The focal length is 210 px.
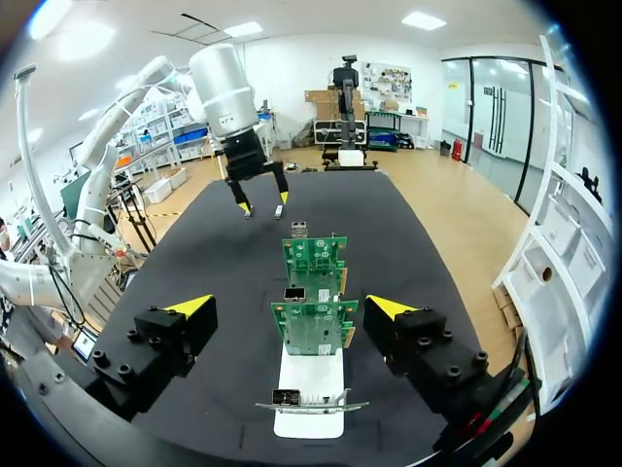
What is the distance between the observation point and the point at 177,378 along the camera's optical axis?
7.63 inches

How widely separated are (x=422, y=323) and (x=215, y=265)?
0.39 meters

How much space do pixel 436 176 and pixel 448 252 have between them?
1.70m

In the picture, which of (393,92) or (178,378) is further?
(393,92)

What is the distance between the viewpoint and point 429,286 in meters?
0.29

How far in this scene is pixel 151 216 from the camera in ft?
7.52

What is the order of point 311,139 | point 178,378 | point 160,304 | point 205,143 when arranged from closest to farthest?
1. point 178,378
2. point 160,304
3. point 311,139
4. point 205,143

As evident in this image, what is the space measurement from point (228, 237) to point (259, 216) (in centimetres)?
10.3

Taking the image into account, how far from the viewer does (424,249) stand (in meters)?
0.37

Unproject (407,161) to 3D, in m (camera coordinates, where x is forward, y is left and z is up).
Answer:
(2.917, -1.807, 1.063)

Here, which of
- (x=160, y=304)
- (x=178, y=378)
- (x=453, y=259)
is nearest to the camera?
(x=178, y=378)

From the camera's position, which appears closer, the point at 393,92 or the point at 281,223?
the point at 281,223

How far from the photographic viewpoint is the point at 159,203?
8.450ft

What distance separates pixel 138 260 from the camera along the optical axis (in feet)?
5.12

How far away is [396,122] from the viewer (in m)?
3.45

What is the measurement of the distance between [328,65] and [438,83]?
254.8cm

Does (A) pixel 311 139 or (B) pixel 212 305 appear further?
(A) pixel 311 139

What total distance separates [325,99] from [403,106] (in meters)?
1.83

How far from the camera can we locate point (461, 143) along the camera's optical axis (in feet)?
9.60

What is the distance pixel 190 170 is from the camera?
3.60 m

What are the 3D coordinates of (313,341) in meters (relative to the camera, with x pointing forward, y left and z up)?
(0.182, -0.016, -0.114)

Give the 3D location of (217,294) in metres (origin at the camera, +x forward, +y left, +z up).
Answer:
(0.328, 0.142, -0.119)

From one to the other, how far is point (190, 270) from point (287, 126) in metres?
3.87
